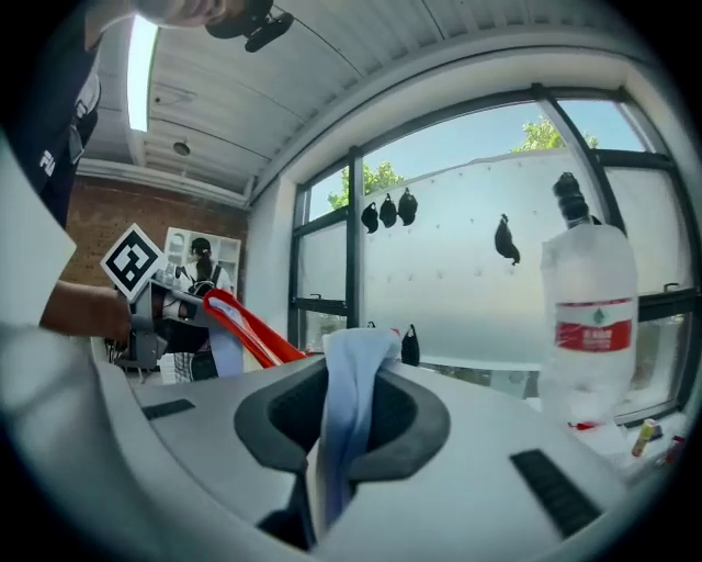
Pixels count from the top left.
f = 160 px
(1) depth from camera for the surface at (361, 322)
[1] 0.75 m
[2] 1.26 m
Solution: 2
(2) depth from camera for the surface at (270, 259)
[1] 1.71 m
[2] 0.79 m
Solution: 1
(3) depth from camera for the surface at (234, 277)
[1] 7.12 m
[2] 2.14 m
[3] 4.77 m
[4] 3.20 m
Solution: 2
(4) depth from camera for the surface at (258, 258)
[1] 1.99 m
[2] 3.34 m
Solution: 1
